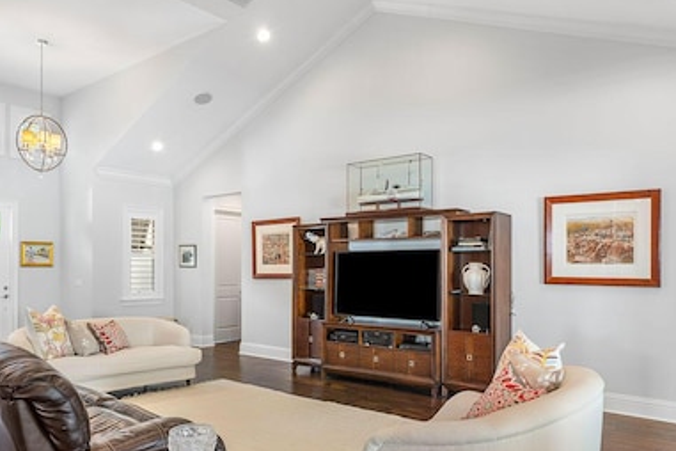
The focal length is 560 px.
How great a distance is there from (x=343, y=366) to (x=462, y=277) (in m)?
1.66

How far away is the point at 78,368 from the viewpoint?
4973 millimetres

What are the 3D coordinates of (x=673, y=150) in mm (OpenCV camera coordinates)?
(2820, -622, 4839)

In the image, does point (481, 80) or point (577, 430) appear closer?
point (577, 430)

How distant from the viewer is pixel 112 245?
27.4ft

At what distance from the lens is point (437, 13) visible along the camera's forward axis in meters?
6.22

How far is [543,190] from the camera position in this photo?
5.50 metres

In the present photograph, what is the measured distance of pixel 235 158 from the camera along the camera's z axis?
829cm

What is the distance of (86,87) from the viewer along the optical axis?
8.30m

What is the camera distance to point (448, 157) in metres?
6.17

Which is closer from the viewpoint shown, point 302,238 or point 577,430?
point 577,430

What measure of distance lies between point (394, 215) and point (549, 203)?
5.03ft

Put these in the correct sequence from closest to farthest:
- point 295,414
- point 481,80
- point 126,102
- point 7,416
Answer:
1. point 7,416
2. point 295,414
3. point 481,80
4. point 126,102

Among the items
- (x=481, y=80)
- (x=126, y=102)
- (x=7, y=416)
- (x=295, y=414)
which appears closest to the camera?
(x=7, y=416)

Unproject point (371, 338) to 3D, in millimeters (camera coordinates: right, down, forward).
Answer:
(366, 1234, 6028)

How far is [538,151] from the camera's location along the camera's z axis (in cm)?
556

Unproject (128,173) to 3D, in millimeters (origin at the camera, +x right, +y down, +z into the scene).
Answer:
(-3162, -774, 8477)

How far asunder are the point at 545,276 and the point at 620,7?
2.34 meters

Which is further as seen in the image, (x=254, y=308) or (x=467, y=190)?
(x=254, y=308)

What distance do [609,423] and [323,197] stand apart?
408cm

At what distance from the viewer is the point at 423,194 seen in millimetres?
6140

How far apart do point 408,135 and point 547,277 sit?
7.30ft

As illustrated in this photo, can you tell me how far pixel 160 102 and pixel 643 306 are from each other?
19.5ft
